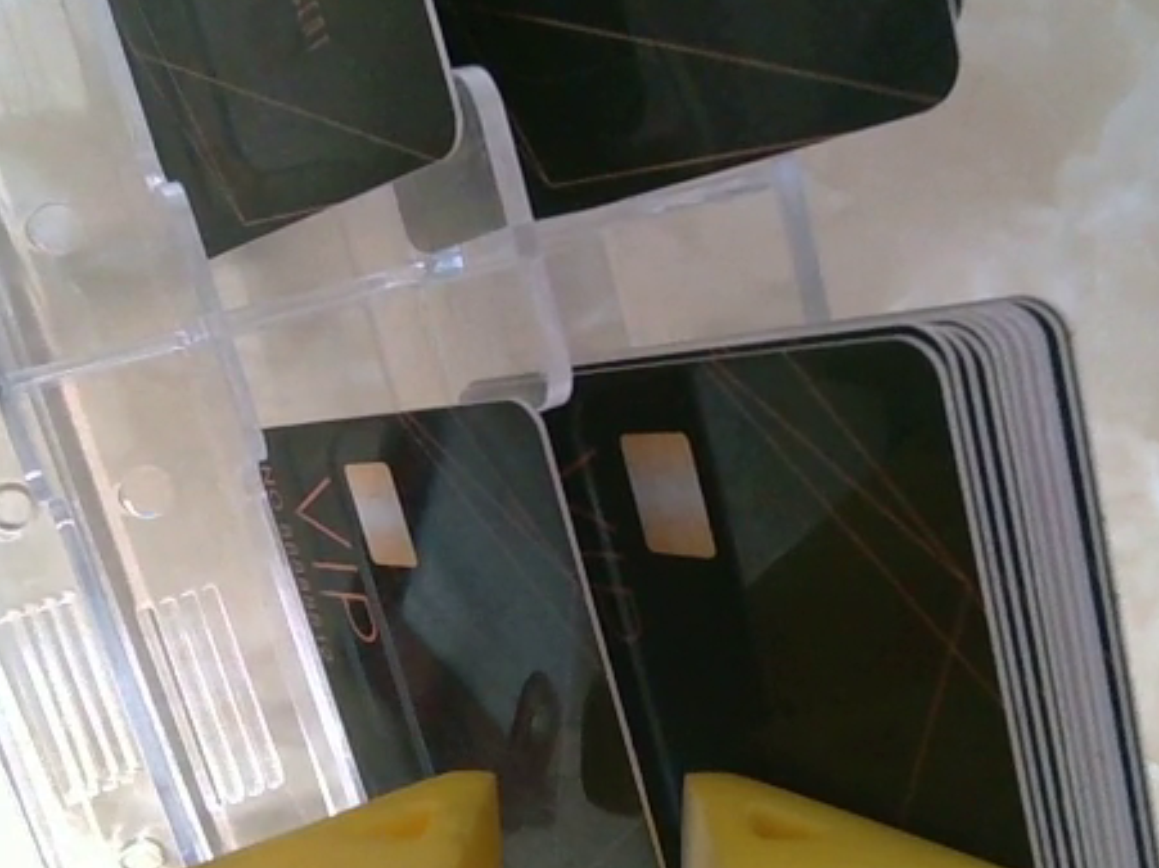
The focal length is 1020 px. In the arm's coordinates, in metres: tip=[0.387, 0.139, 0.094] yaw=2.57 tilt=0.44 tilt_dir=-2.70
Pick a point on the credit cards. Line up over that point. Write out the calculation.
Credit cards: pixel (844, 607)
Where the gripper would land: (580, 799)
Error right in the picture ~ 0.014 m
Error up in the picture ~ 0.024 m
Picture right, in the arm's axes = (cos(yaw), sin(yaw)) = (cos(2.57), sin(2.57)) = (-0.841, 0.541)
Picture up, in the arm's axes = (-sin(yaw), cos(yaw)) = (-0.541, -0.841)
Move = error right * picture right + error up * picture up = 0.014 * (-0.841, 0.541) + 0.024 * (-0.541, -0.841) = (-0.025, -0.013) m
Target = tip + move = (0.387, 0.139) + (-0.025, -0.013) = (0.362, 0.126) m
Distance to move = sqrt((-0.025)**2 + (-0.013)**2) = 0.028 m
Lined up before moving (within 0.02 m)? 0.028 >= 0.02, so no
